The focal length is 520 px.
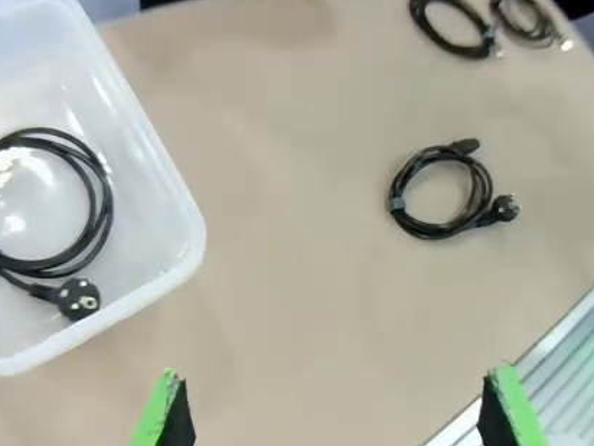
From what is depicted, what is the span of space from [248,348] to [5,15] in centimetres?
40.3

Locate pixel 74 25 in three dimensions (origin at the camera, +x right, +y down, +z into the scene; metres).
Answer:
(-0.211, -0.186, 0.440)

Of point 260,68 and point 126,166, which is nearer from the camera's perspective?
point 126,166

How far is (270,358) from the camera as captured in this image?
0.487 metres

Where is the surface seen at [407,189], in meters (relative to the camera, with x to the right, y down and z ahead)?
(0.133, -0.041, 0.624)

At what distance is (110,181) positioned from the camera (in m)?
0.503

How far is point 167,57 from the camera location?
594 millimetres

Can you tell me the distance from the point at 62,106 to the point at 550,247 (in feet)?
2.101

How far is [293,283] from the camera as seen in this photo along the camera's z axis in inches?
20.74

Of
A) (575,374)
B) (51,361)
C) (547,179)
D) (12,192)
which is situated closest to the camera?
(51,361)

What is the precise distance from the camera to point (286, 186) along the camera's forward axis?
57.2 cm

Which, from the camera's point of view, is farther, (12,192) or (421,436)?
(421,436)

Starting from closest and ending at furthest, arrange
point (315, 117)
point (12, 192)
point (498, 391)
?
point (498, 391) < point (12, 192) < point (315, 117)

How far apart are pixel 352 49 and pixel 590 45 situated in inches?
111.66

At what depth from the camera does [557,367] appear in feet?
2.536

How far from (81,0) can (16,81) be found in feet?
4.706

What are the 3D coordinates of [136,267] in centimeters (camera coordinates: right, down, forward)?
(-15.2, 4.1, 47.8)

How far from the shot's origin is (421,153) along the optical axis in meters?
0.629

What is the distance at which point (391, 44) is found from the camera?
0.729 metres

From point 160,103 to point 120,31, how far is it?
122mm

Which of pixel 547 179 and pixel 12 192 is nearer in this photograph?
pixel 12 192

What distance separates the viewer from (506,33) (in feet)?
2.798

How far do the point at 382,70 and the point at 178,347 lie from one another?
0.459 m
